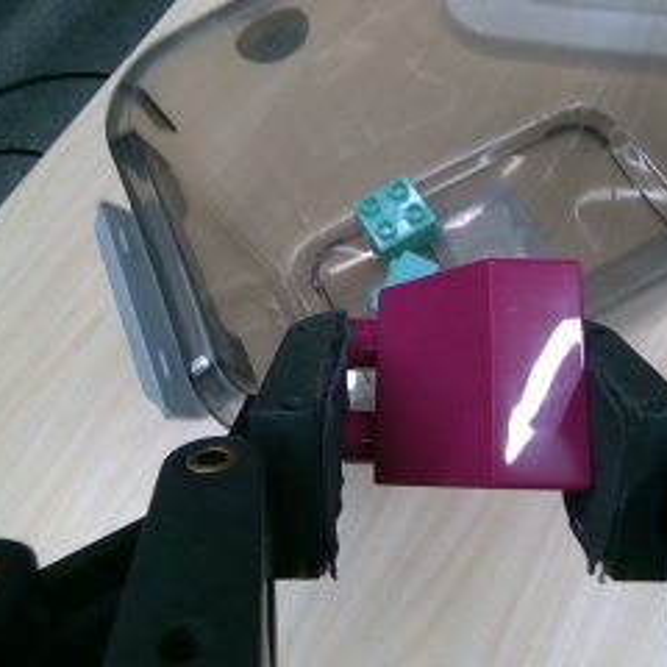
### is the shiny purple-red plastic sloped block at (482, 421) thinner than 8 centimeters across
Yes.

